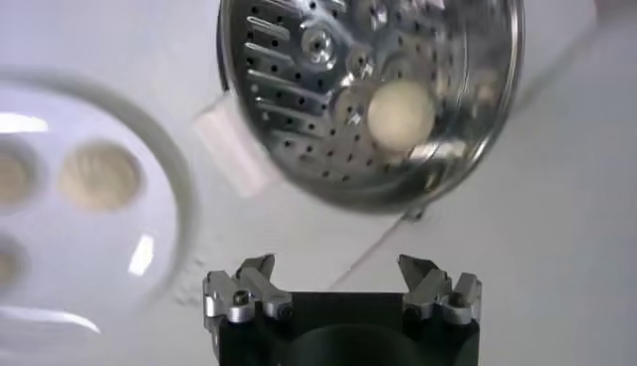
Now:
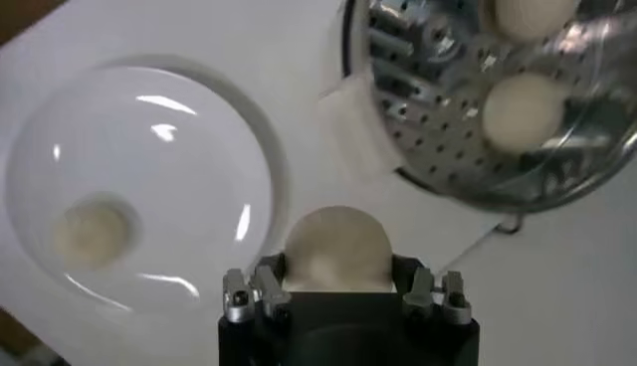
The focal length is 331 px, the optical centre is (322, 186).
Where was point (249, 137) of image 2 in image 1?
[145, 153]
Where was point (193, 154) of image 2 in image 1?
[85, 175]
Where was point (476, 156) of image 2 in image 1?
[365, 157]
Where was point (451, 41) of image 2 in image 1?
[330, 50]
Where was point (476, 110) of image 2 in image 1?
[360, 115]
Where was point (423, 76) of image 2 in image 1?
[306, 85]
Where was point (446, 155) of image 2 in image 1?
[338, 159]
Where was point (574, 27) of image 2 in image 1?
[441, 34]
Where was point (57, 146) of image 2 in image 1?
out of view
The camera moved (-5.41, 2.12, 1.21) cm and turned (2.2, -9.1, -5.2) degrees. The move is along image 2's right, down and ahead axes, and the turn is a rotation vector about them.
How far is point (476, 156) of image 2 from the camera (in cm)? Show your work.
Match in image 1: (365, 157)
Lens distortion: small
Corrected for the turn = (365, 157) rotated by (-2.2, 9.1, 5.2) degrees = (422, 176)
Parallax in x = 422 − 476 = -54 px
Pixels from centre = 422 − 322 = 100 px
Depth = (focal length × move right − pixels from centre × move ahead) / parallax = (331 × (-5.41) − 100 × 1.21) / (-54) = (-1790.71 − 121) / (-54) = -1911.71 / (-54) = 35.4 cm
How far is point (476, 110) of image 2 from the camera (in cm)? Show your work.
Match in image 1: (360, 115)
Lens distortion: small
Corrected for the turn = (360, 115) rotated by (-2.2, 9.1, 5.2) degrees = (420, 132)
Parallax in x = 420 − 476 = -56 px
Pixels from centre = 420 − 322 = 98 px
Depth = (focal length × move right − pixels from centre × move ahead) / parallax = (331 × (-5.41) − 98 × 1.21) / (-56) = (-1790.71 − 118.58) / (-56) = -1909.29 / (-56) = 34.1 cm
